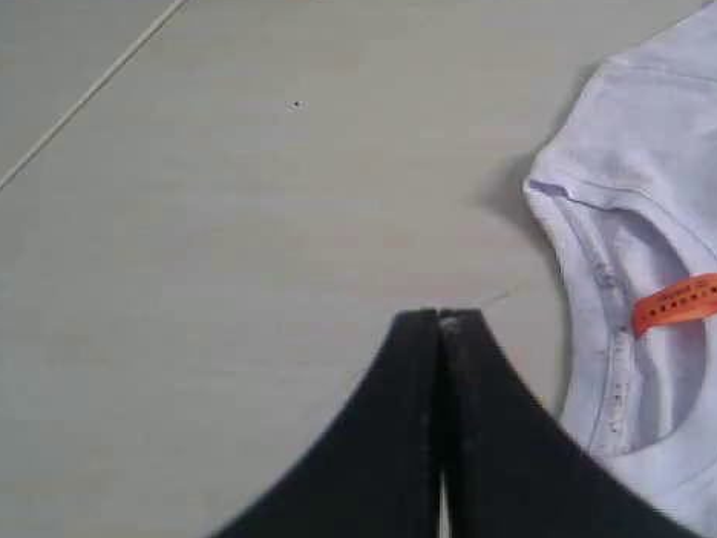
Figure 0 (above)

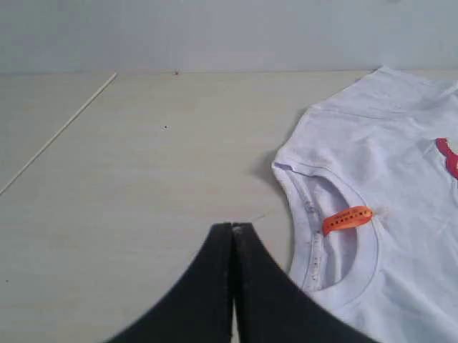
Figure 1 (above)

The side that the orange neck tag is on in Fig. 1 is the right.
